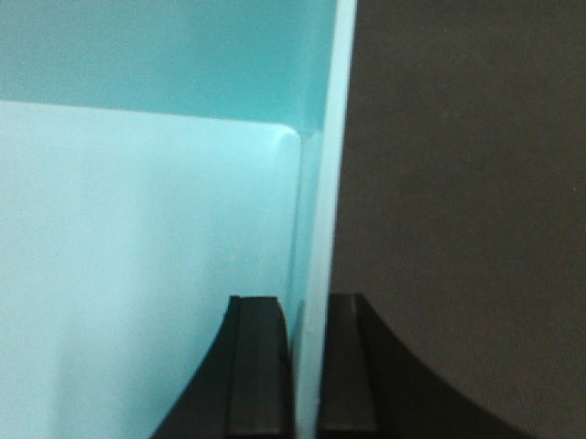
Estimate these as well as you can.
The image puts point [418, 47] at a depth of 68.1 centimeters.
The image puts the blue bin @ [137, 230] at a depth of 20.8 centimeters.
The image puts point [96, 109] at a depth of 21.9 centimeters.
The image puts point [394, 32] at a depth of 70.2 centimeters.
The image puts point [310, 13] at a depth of 15.9 centimeters.
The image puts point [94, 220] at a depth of 20.5 centimeters.
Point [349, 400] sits 7.8 centimeters from the camera.
